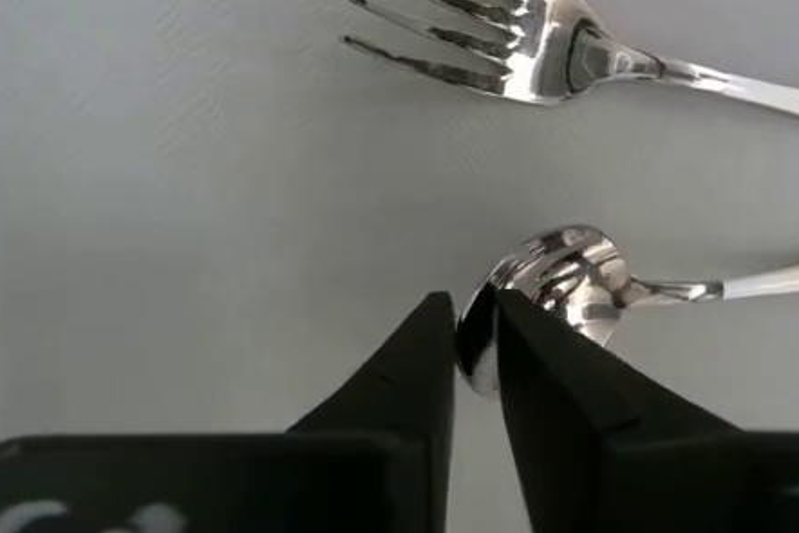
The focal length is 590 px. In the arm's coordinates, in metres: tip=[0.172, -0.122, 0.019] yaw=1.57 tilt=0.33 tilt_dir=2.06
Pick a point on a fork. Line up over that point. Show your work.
Fork: pixel (631, 56)
Going straight down, the gripper lands at: (423, 270)
Offset right in the picture ≈ 0.050 m
Offset up in the picture ≈ 0.050 m
Picture right, in the arm's axes = (cos(yaw), sin(yaw)) = (cos(1.57), sin(1.57)) = (0.001, 1.000)
Picture up, in the arm's axes = (-sin(yaw), cos(yaw)) = (-1.000, 0.001)
Move = offset right × picture right + offset up × picture up = 0.050 × (0.001, 1.000) + 0.050 × (-1.000, 0.001) = (-0.050, 0.050) m
Goal = tip + move = (0.172, -0.122) + (-0.050, 0.050) = (0.122, -0.072) m
Length of the move = √((-0.050)² + 0.050²) = 0.071 m
Lined up to begin with (within 0.02 m)? 0.071 ≥ 0.02, so no
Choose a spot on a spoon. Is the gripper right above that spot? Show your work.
Spoon: pixel (686, 291)
Going straight down, the gripper lands at: (423, 270)
Offset right in the picture ≈ 0.073 m
Offset up in the picture ≈ -0.012 m
Picture right, in the arm's axes = (cos(yaw), sin(yaw)) = (cos(1.57), sin(1.57)) = (0.001, 1.000)
Picture up, in the arm's axes = (-sin(yaw), cos(yaw)) = (-1.000, 0.001)
Move = offset right × picture right + offset up × picture up = 0.073 × (0.001, 1.000) + (-0.012) × (-1.000, 0.001) = (0.012, 0.073) m
Goal = tip + move = (0.172, -0.122) + (0.012, 0.073) = (0.184, -0.049) m
Length of the move = √(0.012² + 0.073²) = 0.074 m
Lined up (within 0.02 m)? 0.074 ≥ 0.02, so no
